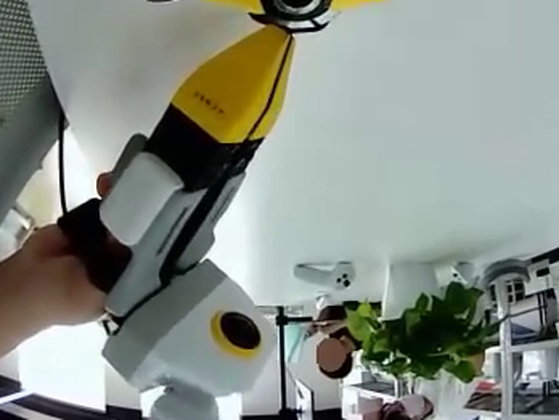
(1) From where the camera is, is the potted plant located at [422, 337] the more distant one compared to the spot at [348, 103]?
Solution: yes
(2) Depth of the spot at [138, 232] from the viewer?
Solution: 131 mm
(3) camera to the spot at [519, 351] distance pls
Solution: 1759 mm
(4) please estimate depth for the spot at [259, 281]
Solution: 939 mm
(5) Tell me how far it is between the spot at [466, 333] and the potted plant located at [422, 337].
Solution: 108 mm
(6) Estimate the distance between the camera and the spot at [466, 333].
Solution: 638 mm
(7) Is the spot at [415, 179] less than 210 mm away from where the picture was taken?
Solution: no
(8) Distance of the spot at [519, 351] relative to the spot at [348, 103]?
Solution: 2477 mm
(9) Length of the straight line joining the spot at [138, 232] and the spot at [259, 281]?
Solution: 830 mm
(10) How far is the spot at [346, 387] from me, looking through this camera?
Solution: 4411 mm
